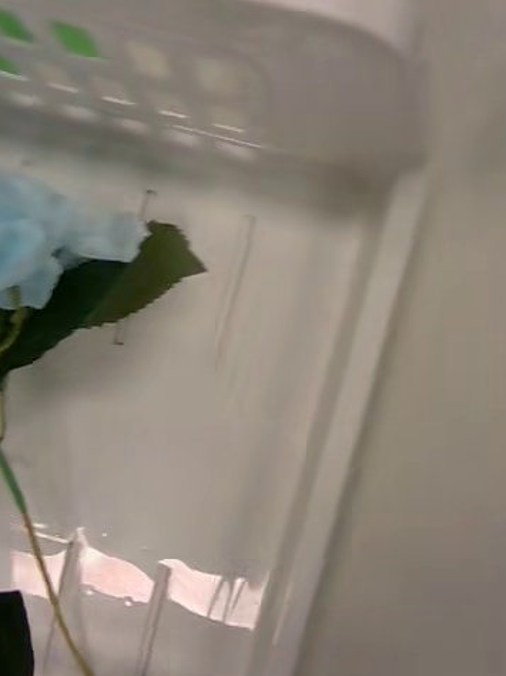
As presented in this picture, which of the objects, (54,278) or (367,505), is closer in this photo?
(54,278)

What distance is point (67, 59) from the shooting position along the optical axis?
0.217 m

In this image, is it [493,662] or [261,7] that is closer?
[261,7]

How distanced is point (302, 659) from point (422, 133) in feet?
0.857

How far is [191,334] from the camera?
0.878ft

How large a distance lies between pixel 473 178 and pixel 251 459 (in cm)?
17.2

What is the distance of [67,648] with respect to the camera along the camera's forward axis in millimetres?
289

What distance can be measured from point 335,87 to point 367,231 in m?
0.082

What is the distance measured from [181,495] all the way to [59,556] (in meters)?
0.071

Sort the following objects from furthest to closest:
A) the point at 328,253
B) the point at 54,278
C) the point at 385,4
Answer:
the point at 328,253 > the point at 54,278 > the point at 385,4

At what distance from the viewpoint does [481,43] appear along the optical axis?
25.3 cm

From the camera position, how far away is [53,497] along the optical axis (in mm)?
282

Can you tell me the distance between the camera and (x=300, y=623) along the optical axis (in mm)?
247

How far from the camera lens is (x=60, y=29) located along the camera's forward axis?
0.628 ft

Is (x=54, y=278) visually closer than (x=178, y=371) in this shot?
Yes

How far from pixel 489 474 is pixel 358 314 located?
10.8 centimetres

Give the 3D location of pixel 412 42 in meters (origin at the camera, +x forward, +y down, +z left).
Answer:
(0.154, -0.084, -0.045)

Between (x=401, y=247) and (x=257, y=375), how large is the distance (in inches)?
3.54

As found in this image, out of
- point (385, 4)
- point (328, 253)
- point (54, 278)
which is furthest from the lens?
point (328, 253)

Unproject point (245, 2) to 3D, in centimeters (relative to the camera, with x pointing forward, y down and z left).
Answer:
(14.9, -9.1, 0.2)

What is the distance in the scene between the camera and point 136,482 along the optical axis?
278 mm

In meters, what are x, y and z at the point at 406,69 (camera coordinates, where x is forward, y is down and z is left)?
(0.163, -0.080, -0.046)

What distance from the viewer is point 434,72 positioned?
0.842ft
